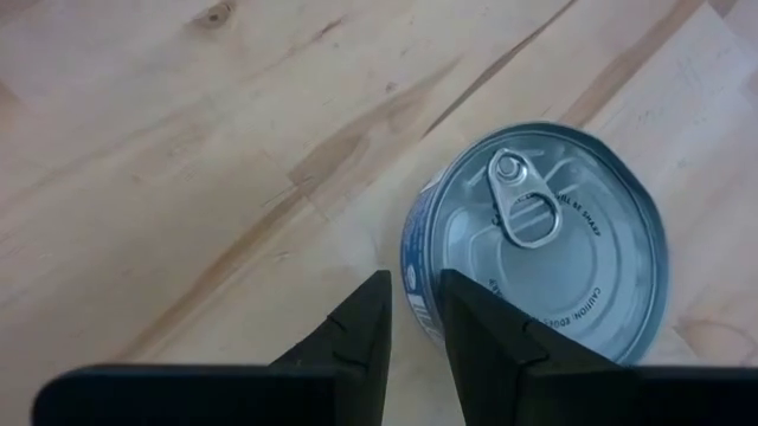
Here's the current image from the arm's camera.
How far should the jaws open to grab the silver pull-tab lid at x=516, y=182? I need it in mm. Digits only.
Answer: 18
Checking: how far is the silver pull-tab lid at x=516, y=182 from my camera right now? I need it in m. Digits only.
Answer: 0.12
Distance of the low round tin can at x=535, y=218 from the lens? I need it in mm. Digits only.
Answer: 122
